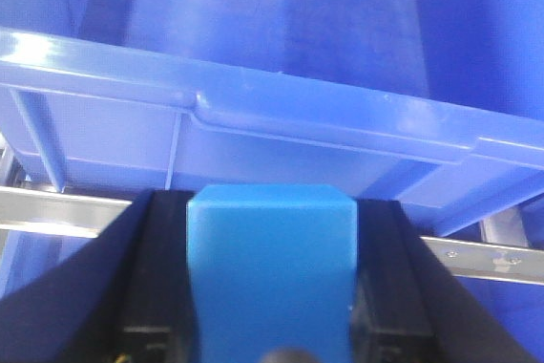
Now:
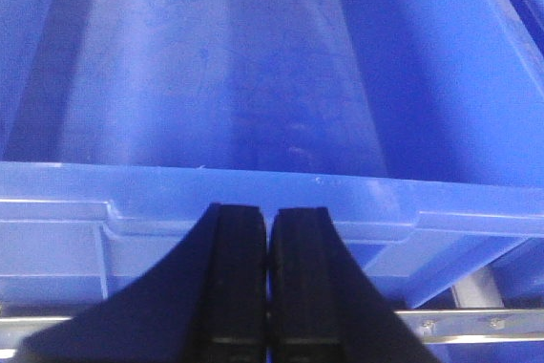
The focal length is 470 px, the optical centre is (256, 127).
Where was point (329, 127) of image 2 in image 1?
[380, 61]
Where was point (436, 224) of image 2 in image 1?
[492, 151]
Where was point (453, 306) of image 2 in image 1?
[480, 240]
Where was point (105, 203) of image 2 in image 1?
[194, 92]
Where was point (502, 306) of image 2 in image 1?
[527, 246]
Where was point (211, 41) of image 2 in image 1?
out of view
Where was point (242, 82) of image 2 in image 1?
[299, 7]
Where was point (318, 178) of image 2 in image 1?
[386, 95]
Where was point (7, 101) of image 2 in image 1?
[78, 0]
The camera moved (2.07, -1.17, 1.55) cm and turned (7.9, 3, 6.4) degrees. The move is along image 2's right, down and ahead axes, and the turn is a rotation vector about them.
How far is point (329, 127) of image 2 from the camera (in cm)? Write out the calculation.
In image 1: (380, 61)
Lens distortion: small
With the camera's turn undone = (380, 61) rotated by (-7.9, -3, -6.4) degrees = (348, 115)
Shift in x = 348 - 329 = 19 px
Pixels from centre = 348 - 256 = 92 px
Depth = (focal length · move right - pixels from centre · move ahead) / shift = (470 · 2.07 - 92 · 1.55) / 19 = (972.9 - 142.6) / 19 = 830.3 / 19 = 43.7 cm
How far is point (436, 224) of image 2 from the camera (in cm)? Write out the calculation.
In image 1: (492, 151)
Lens distortion: small
With the camera's turn undone = (492, 151) rotated by (-7.9, -3, -6.4) degrees = (469, 190)
Shift in y = 190 - 224 = -34 px
Pixels from centre = 190 - 127 = 63 px
Depth = (focal length · move down - pixels from centre · move ahead) / shift = (470 · (-1.17) - 63 · 1.55) / (-34) = (-549.9 - 97.65) / (-34) = -647.55 / (-34) = 19.0 cm
